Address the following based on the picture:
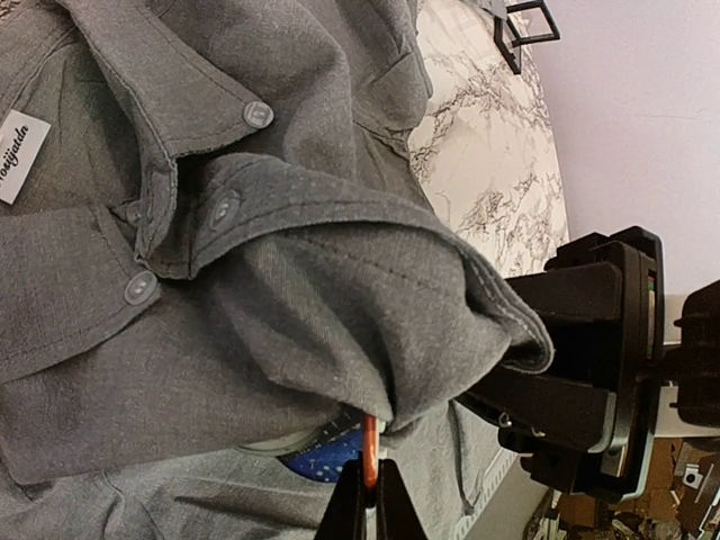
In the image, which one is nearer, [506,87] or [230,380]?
[230,380]

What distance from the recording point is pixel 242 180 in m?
0.110

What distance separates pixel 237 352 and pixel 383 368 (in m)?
0.046

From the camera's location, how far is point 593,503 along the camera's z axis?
84.72 inches

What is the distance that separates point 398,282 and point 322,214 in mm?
25

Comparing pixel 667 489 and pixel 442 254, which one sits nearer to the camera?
pixel 442 254

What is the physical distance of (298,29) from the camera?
0.138 meters

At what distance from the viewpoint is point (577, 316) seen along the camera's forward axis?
111 mm

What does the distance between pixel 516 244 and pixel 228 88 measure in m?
0.376

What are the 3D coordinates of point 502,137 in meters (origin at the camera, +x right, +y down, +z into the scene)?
(0.158, -0.163, 0.406)

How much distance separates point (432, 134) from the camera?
296 millimetres

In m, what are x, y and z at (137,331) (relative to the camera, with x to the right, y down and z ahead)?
(-0.077, 0.018, 0.110)

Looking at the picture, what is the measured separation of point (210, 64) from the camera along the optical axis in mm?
139

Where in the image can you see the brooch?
(368, 444)

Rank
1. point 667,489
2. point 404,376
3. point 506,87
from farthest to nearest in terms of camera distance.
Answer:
point 667,489
point 506,87
point 404,376

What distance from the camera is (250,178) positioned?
10.8cm

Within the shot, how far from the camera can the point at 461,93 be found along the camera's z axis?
1.103ft

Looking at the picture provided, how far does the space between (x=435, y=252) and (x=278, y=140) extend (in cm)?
9.7
